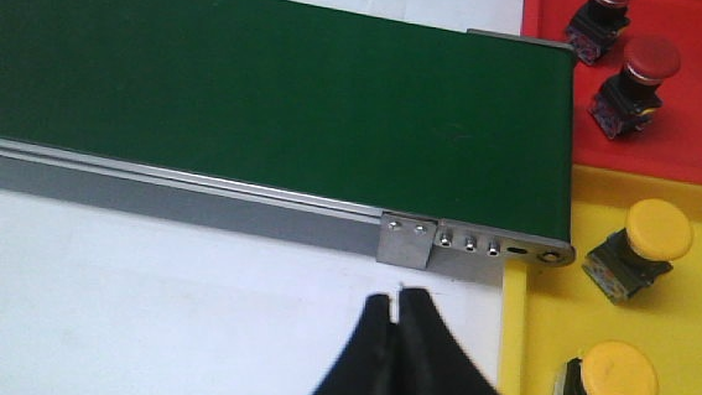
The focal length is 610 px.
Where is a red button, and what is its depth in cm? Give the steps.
Pixel: (650, 56)
Edges: (624, 58), (680, 58)
Apparent size = 680 - 624 = 56 px
Actual size ~ 3.7 cm
Distance from the camera = focal length * actual size / apparent size = 610 * 3.7 / 56 = 40.3 cm
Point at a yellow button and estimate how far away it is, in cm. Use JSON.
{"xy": [617, 375], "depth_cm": 30.3}
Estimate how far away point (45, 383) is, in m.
0.357
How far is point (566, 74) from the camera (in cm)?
41.3
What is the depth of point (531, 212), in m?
0.358
